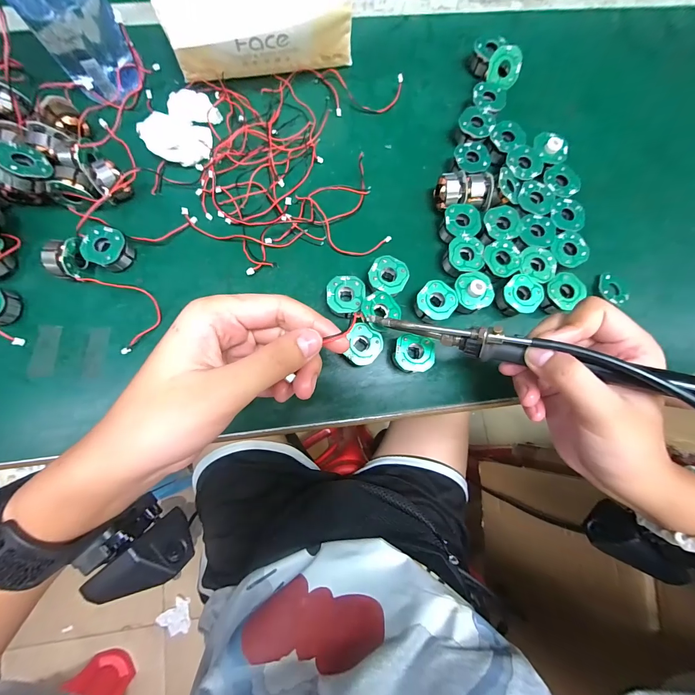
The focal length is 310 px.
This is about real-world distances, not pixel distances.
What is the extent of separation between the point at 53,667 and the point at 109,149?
52.32 inches

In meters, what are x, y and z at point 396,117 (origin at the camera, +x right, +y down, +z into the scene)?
(0.048, -0.223, 0.303)

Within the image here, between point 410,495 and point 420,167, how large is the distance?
390mm

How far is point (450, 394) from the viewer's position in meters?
0.253

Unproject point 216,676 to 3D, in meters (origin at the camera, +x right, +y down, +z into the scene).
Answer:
(-0.098, 0.247, 0.235)

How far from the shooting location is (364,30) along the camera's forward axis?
31.4cm

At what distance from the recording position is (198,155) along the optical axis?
0.280 meters

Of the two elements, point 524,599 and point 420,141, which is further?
point 524,599

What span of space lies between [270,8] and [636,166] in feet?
1.184

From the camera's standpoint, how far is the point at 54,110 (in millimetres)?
256

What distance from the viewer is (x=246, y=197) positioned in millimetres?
274

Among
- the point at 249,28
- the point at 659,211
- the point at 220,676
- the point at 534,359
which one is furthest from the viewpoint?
the point at 659,211

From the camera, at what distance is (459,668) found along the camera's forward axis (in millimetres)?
220

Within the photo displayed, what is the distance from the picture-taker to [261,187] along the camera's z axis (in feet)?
0.909

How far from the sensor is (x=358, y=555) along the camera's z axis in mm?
304

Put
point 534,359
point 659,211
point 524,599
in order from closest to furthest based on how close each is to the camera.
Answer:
point 534,359 < point 659,211 < point 524,599

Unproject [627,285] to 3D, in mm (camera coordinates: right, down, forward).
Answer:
(249, -55, 278)

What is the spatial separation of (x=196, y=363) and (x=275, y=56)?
30.9 centimetres

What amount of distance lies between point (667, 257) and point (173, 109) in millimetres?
466

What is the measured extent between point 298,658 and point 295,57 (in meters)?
0.513

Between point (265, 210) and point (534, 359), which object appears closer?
point (534, 359)

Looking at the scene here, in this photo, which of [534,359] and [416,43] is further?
[416,43]

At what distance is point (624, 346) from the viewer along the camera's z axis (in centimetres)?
17.8
